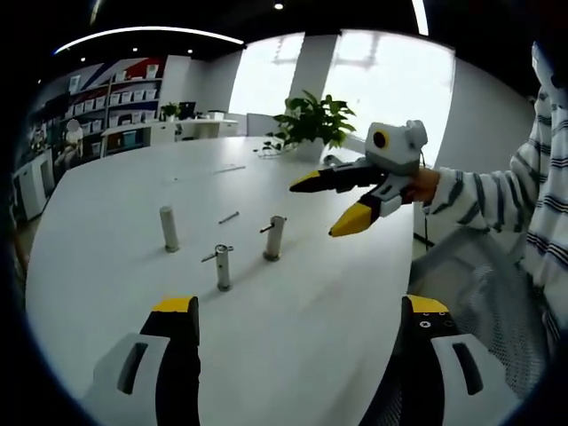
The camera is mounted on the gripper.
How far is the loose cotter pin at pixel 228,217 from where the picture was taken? 336 millimeters.
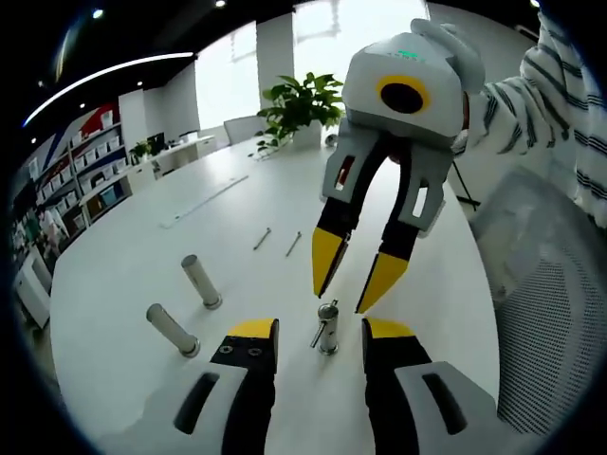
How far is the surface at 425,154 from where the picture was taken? 114 millimeters.
